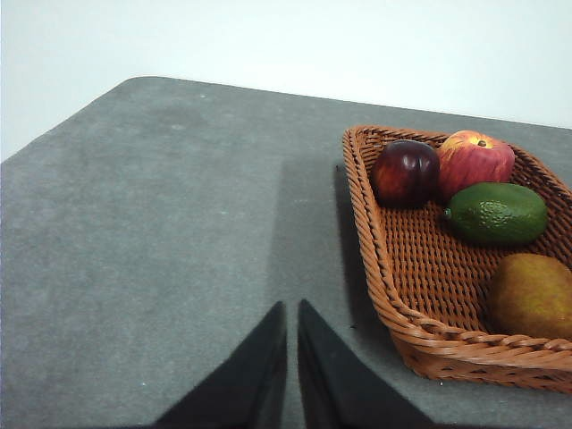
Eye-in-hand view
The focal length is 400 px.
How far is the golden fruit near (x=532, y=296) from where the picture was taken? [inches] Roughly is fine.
Around 10 inches.
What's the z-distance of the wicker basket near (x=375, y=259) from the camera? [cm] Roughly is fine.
Around 24 centimeters.
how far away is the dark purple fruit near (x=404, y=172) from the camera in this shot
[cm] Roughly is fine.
Around 37 centimeters.
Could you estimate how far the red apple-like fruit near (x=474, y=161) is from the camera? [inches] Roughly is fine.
Around 14 inches.
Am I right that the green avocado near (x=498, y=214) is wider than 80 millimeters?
Nope.
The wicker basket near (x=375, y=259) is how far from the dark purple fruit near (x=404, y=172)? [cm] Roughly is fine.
Around 15 centimeters.
